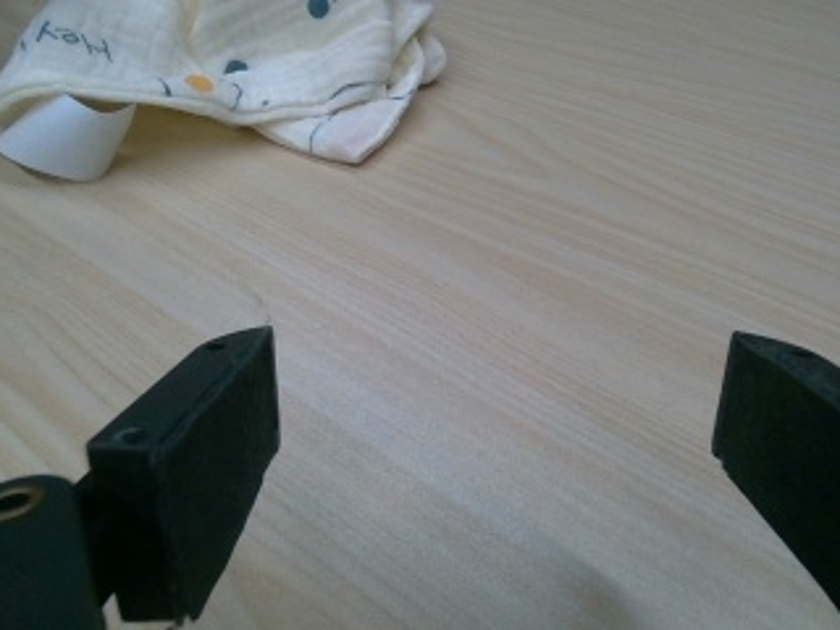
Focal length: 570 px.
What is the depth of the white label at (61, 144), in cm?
19.2
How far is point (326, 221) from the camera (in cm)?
19.5
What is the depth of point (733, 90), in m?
0.283
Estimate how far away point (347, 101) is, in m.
0.226
